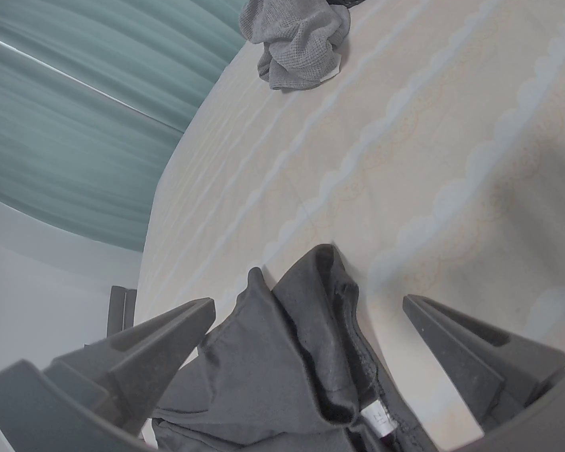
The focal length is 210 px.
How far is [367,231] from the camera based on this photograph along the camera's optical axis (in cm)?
12.5

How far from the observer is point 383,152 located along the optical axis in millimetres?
127

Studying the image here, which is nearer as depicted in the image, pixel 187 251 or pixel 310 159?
pixel 310 159

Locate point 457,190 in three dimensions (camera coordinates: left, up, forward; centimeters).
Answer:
(-9.4, 1.6, 8.7)

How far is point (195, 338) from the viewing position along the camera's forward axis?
3.15 inches

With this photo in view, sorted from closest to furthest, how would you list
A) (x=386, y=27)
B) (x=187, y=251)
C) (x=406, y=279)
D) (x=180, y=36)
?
(x=406, y=279) < (x=386, y=27) < (x=187, y=251) < (x=180, y=36)

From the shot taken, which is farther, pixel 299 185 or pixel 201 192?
pixel 201 192

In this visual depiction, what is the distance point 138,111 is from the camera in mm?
1177

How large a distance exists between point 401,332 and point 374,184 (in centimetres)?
9.2

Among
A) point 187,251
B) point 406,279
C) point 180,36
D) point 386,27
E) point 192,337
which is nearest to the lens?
point 192,337

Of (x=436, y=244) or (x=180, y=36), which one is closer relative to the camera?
(x=436, y=244)

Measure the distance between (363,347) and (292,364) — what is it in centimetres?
6.1

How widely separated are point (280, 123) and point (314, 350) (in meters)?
0.242

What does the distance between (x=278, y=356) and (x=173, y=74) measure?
1.569m

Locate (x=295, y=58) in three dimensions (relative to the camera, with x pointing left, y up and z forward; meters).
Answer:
(-0.009, 0.173, 0.173)

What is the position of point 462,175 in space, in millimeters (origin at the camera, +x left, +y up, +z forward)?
(-98, 25, 85)

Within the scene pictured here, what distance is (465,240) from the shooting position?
81 millimetres

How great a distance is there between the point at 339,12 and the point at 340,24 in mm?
41

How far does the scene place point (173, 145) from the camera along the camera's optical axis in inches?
57.62

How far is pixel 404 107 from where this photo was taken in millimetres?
118

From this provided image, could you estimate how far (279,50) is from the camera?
0.615 feet

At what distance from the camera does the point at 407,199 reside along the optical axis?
10.9 cm

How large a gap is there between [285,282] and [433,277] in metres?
0.100
